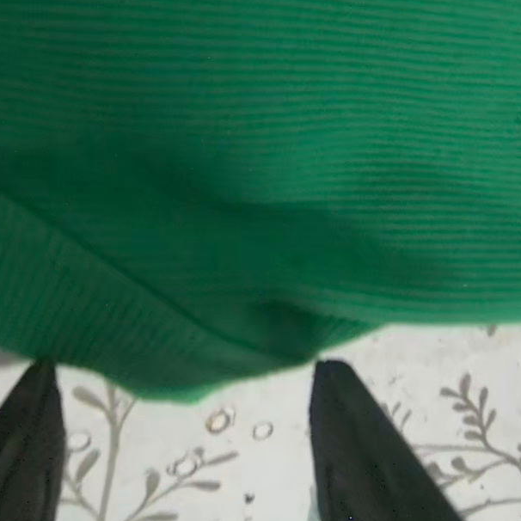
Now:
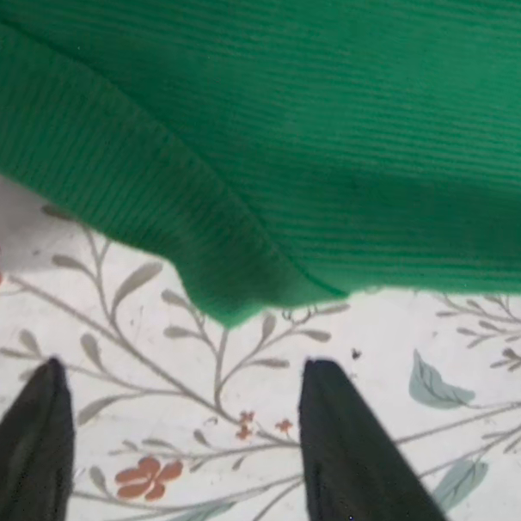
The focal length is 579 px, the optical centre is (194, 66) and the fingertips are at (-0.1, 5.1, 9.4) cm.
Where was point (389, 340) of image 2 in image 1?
[283, 480]
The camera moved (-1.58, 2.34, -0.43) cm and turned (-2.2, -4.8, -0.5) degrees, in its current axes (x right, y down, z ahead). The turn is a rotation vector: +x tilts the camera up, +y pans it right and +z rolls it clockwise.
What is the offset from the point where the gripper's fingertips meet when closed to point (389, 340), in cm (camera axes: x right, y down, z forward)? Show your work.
Same point in image 1: (283, 480)
Lens distortion: small
Without the rotation = (283, 480) rotated by (2.2, 4.8, 0.5) degrees = (327, 454)
Shift in y = 454 - 340 = 114 px
Pixels from centre = 454 - 66 = 388 px
Depth = (focal length * move down - pixels from centre * move ahead) / shift = (579 * 2.34 - 388 * (-0.43)) / 114 = (1354.86 - (-166.84)) / 114 = 1521.7 / 114 = 13.3 cm
Right of the camera ≈ 4.5 cm
Down from the camera ≈ 5.9 cm
From the fingertips = (right, down, depth) - fingertips = (4.5, 5.9, 13.3) - (-0.1, 5.1, 9.4) = (4.6, 0.8, 3.9) cm
Is that point where the fingertips would close? no
